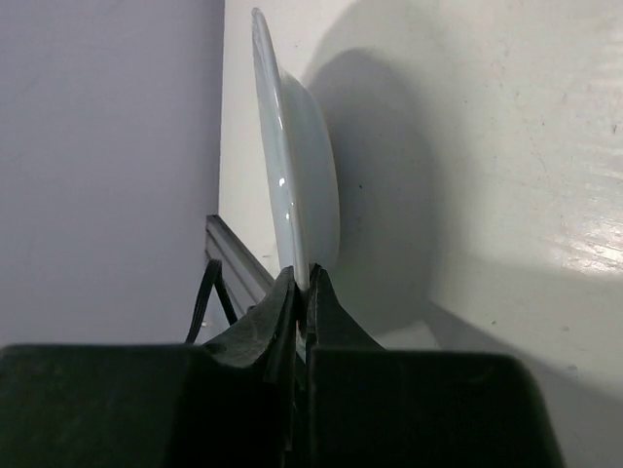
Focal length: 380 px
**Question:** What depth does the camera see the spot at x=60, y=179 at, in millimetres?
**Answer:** The spot at x=60, y=179 sits about 386 mm away.

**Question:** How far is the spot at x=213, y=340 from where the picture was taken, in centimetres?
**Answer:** Somewhere near 8.1 cm.

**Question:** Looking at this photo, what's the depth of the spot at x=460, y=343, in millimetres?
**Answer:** It's about 125 mm away.

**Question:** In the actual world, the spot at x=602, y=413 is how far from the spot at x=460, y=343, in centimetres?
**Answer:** I get 4.2 cm.

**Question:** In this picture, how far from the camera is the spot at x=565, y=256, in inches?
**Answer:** Close to 3.7 in.

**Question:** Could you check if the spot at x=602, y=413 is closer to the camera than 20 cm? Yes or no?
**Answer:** Yes

